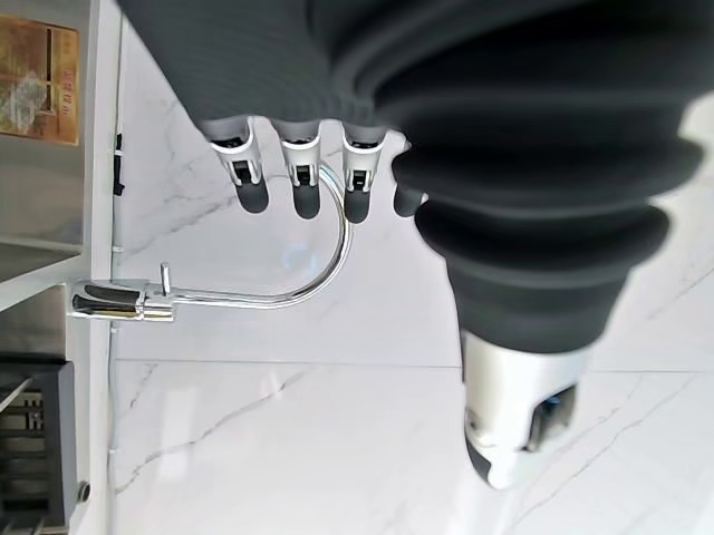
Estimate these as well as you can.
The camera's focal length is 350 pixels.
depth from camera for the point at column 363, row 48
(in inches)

Relative to the camera, the point at column 363, row 48 sits at a depth of 2.1 in.

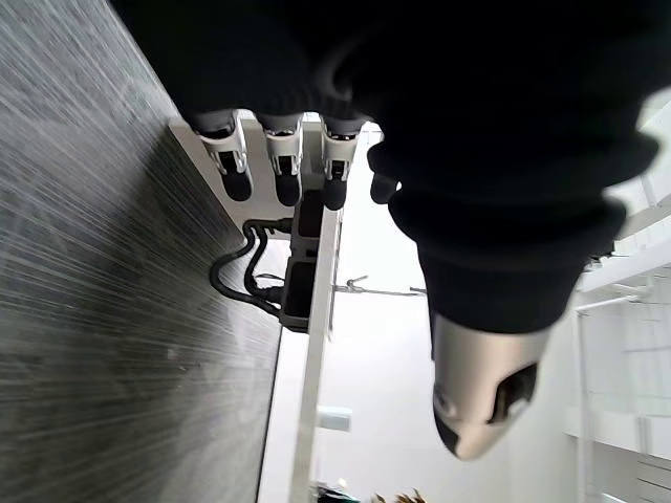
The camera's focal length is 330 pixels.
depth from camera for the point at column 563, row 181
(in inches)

Relative to the camera, the point at column 563, row 181 sits at a depth of 1.8 in.

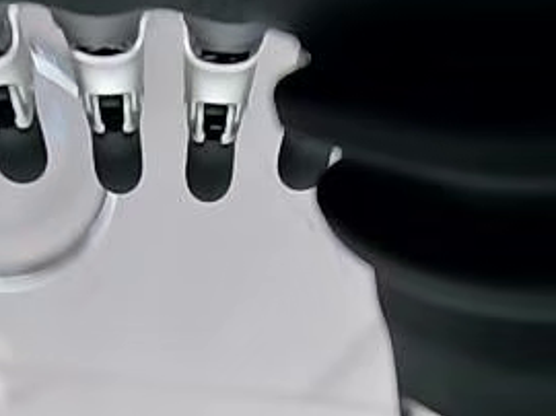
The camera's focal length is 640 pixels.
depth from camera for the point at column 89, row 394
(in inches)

Relative to the camera, the point at column 89, row 394 sits at a depth of 27.8 in.

